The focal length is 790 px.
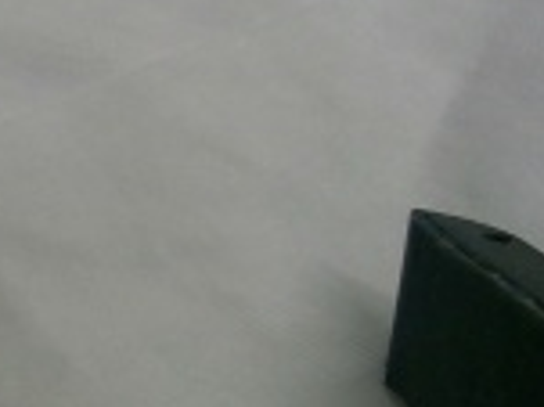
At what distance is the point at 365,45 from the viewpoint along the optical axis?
18.6 cm

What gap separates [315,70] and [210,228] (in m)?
0.05

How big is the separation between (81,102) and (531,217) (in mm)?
92

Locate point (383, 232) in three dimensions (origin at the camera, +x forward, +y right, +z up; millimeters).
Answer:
(158, 20, -6)

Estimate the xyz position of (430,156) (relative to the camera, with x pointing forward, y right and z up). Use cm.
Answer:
(17.3, 3.1, 0.9)

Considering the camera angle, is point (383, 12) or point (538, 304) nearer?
point (538, 304)

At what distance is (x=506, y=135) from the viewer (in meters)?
0.18

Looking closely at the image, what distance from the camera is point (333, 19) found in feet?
0.62

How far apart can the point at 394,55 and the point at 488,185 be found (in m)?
0.04

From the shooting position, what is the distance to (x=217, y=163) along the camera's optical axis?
16.0 cm

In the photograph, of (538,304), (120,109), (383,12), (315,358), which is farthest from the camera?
(383,12)

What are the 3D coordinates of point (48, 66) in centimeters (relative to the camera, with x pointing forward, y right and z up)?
(16.8, -4.9, 3.0)

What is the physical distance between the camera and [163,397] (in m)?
0.13

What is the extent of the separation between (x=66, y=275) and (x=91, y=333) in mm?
13

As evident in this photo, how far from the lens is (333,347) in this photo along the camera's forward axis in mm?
139

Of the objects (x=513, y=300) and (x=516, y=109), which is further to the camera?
(x=516, y=109)

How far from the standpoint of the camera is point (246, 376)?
137 mm

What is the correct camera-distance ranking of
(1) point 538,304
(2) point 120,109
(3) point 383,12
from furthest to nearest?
(3) point 383,12, (2) point 120,109, (1) point 538,304

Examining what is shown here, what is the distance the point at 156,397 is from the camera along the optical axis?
0.13 m

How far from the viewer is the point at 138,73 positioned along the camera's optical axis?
0.556 feet

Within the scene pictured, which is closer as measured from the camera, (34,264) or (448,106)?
(34,264)

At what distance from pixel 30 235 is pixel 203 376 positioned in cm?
4.2

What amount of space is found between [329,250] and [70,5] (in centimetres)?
8.2
